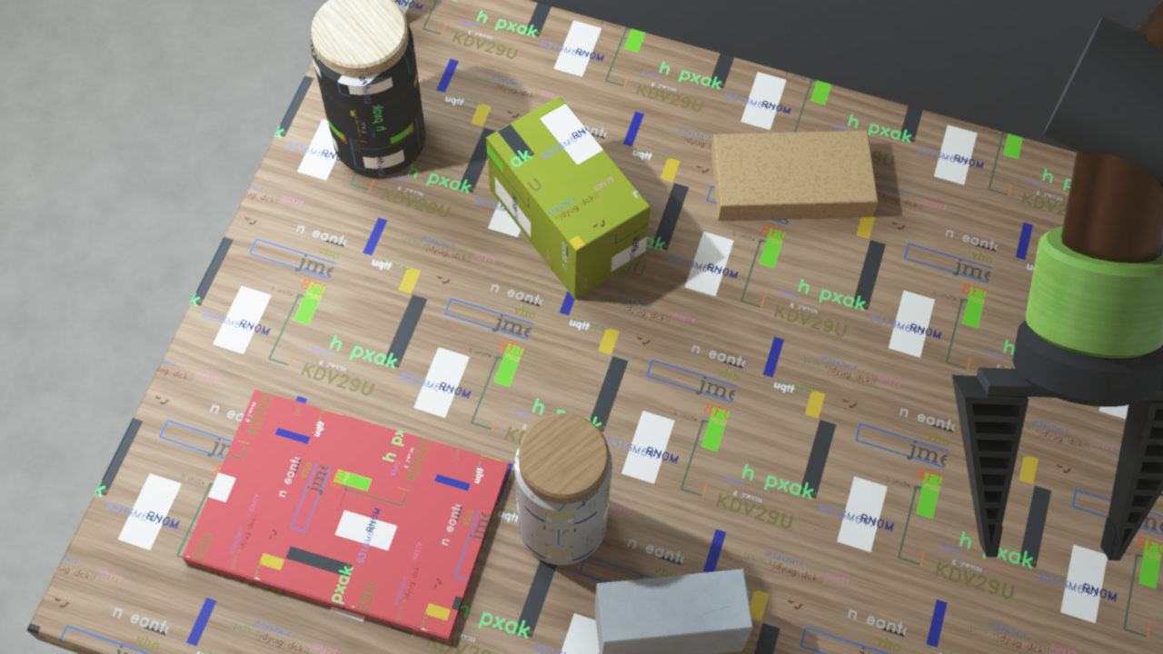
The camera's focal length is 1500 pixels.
Input: please estimate depth for the surface at (806, 174)
A rough figure will do. Don't use digits.
Output: One thousand two hundred thirteen millimetres.
Input: Estimate the distance between the camera and the box at (567, 196). A rough figure will do. Don't use digits.
Output: One thousand one hundred thirty-six millimetres.
Input: Tell me if the block at (674, 614) is nearer to the camera than 1300 millimetres.
Output: Yes.
